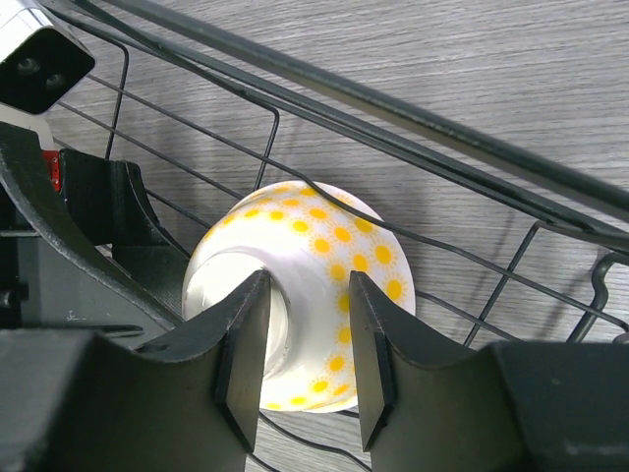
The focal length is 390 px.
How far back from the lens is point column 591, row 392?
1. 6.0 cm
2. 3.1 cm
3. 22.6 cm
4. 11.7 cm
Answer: 2.
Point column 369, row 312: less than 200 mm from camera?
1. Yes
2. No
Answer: 1.
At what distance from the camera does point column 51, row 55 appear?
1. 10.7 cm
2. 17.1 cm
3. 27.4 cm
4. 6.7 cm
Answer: 2.
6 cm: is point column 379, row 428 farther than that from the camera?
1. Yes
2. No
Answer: 1.
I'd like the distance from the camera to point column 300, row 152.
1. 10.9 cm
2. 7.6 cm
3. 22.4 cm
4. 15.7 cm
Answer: 3.
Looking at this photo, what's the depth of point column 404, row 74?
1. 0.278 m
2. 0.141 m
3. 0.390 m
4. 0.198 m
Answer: 4.
